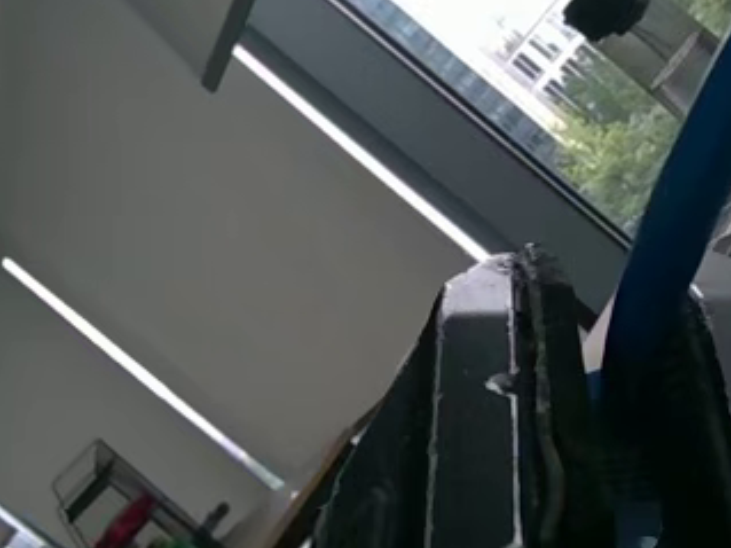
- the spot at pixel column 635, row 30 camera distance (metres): 0.65
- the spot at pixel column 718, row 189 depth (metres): 0.06
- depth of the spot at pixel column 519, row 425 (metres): 0.07
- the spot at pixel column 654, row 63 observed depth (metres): 0.64
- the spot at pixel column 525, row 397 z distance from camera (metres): 0.07
